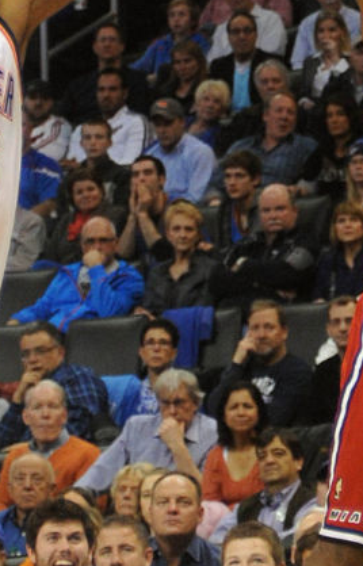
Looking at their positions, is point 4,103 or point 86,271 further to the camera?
point 86,271

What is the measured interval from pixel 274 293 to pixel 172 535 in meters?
2.84

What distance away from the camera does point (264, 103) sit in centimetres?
1332

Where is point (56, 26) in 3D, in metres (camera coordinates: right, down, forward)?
(-1.03, -2.12, 16.37)

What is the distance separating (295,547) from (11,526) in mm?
2339

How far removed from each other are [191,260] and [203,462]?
1826 mm

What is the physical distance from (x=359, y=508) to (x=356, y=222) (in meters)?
6.33

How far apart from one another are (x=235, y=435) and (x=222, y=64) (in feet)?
15.5

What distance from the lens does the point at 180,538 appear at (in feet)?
29.8

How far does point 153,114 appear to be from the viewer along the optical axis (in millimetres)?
13251

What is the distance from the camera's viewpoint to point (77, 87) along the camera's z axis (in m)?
15.2

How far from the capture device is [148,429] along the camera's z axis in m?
10.7

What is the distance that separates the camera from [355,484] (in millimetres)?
4804

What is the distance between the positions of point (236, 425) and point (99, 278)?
8.42ft

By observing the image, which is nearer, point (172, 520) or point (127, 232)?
point (172, 520)

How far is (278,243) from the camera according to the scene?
38.5ft

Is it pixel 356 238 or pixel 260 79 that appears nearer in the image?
pixel 356 238

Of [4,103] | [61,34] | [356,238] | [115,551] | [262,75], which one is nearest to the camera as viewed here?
[4,103]

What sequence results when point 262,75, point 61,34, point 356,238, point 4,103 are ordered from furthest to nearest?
1. point 61,34
2. point 262,75
3. point 356,238
4. point 4,103

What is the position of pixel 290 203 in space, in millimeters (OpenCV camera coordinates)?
(644, -468, 11709)

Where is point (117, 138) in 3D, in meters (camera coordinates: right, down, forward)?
(-0.46, -1.03, 14.11)

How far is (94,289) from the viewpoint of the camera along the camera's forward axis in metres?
12.4

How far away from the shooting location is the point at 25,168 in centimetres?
1438
